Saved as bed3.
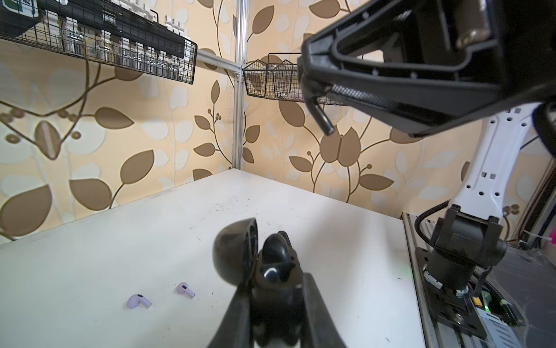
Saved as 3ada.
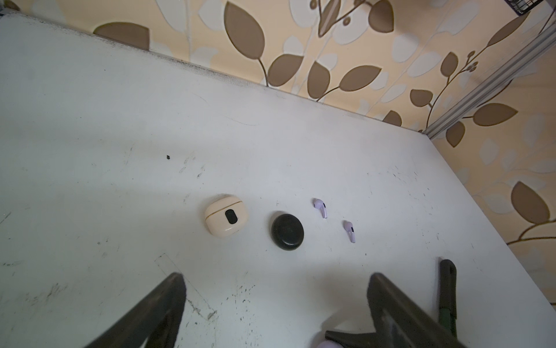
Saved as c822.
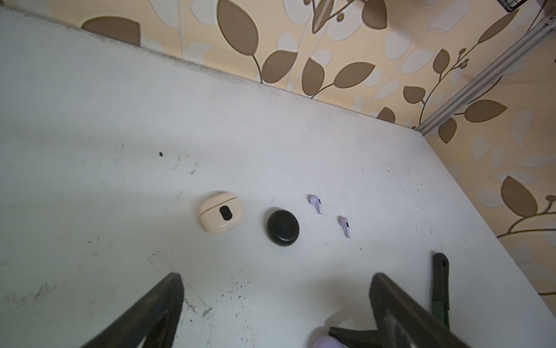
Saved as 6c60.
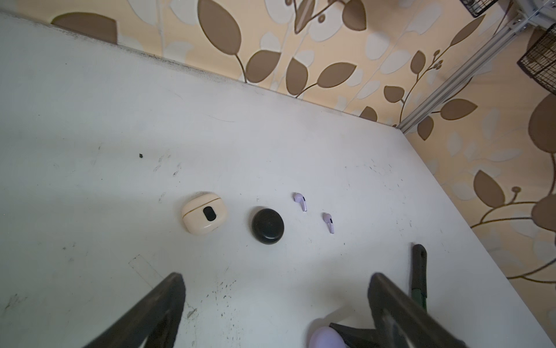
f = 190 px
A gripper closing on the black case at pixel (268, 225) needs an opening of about 1.9 inches.
